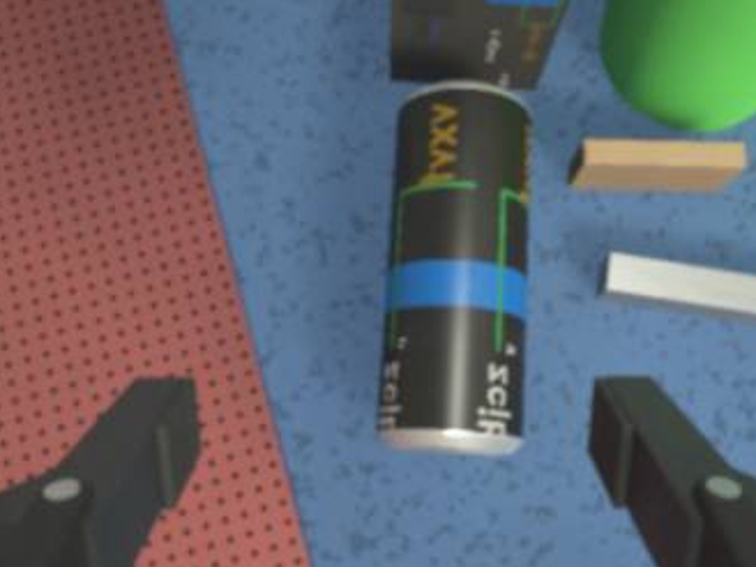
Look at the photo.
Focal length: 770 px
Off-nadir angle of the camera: 15 degrees
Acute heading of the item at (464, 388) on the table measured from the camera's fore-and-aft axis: 6 degrees
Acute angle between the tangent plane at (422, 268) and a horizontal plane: 31 degrees
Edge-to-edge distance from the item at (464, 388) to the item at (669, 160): 21 mm
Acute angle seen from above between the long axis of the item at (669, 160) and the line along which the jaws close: 1 degree
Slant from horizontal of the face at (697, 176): 89 degrees
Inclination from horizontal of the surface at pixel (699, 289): 1 degree
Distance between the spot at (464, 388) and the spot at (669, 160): 129 mm
